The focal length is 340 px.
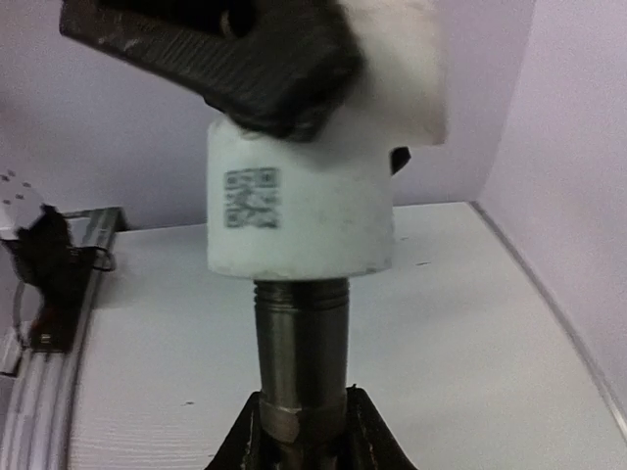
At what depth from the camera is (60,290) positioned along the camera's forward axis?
1.226ft

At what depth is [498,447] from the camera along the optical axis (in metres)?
0.29

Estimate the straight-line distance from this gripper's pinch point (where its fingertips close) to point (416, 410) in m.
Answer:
0.32

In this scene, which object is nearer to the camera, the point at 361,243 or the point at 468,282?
the point at 361,243

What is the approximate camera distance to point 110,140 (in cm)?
47.6

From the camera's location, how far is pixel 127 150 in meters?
0.49

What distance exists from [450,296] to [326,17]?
1.628 ft

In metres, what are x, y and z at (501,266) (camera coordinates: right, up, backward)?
(0.339, -0.055, -0.521)

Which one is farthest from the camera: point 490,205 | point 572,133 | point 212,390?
point 490,205

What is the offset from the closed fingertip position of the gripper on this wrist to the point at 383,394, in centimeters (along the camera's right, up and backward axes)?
(8.8, -13.5, -26.5)

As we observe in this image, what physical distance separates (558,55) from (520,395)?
0.55 meters

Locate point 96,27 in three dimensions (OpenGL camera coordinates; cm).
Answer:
(-5.1, 5.0, -6.0)

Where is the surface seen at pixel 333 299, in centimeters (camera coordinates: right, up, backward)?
(0.5, -1.2, -6.5)

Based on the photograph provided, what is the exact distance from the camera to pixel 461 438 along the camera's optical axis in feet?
1.01

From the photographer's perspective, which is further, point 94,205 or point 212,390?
point 94,205

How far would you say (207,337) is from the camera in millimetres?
415

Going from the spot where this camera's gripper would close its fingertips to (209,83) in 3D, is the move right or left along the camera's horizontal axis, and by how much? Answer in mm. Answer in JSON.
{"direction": "left", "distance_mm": 19}

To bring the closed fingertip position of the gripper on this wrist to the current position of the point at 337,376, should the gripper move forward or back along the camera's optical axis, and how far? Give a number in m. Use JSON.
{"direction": "back", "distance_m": 0.026}

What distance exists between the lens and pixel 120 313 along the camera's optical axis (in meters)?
0.43

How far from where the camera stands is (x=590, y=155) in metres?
0.40

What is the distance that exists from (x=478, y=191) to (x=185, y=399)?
664 mm

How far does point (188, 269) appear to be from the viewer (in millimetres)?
507

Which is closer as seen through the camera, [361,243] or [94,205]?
[361,243]

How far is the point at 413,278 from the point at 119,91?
0.54m

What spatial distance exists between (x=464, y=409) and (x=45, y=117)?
2.459 feet

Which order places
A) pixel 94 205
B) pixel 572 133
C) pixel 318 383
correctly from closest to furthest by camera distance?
pixel 318 383 → pixel 572 133 → pixel 94 205

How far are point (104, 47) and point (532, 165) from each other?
696mm
